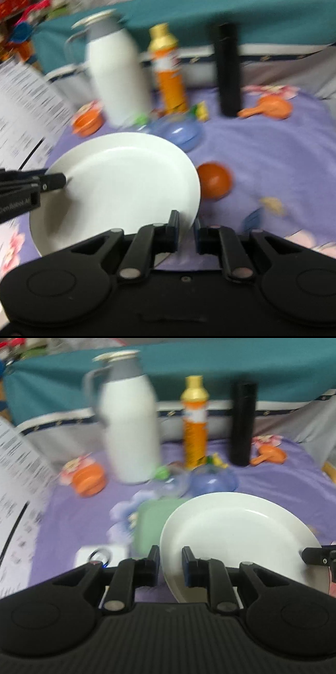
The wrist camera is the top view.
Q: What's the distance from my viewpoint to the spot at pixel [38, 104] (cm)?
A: 58.7
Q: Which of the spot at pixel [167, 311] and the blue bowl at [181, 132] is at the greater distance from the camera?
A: blue bowl at [181, 132]
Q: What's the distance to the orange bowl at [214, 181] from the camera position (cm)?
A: 31.6
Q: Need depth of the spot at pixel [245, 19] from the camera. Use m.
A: 0.291
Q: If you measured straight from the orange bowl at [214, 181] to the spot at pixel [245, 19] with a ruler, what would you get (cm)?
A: 35.0
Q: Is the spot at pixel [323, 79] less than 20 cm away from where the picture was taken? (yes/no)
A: No
